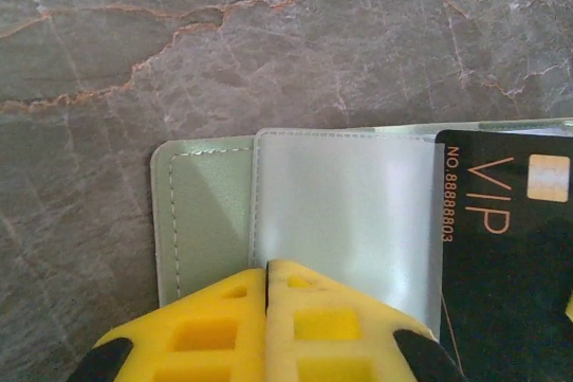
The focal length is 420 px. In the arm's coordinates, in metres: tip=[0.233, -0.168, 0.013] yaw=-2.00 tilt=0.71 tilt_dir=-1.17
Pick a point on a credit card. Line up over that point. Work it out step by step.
Credit card: pixel (505, 237)
Where the gripper would land: (262, 278)
Error right in the picture ~ 0.056 m
Error up in the picture ~ 0.008 m
Picture right, in the arm's axes = (cos(yaw), sin(yaw)) = (cos(-2.00), sin(-2.00)) = (-0.416, -0.909)
Picture up, in the arm's axes = (-sin(yaw), cos(yaw)) = (0.909, -0.416)
Move = error right * picture right + error up * picture up = 0.056 * (-0.416, -0.909) + 0.008 * (0.909, -0.416) = (-0.016, -0.054) m
Target = tip + move = (0.233, -0.168) + (-0.016, -0.054) = (0.217, -0.222) m
Distance to move = sqrt((-0.016)**2 + (-0.054)**2) = 0.056 m
Lined up before moving (within 0.02 m)? 0.056 >= 0.02, so no
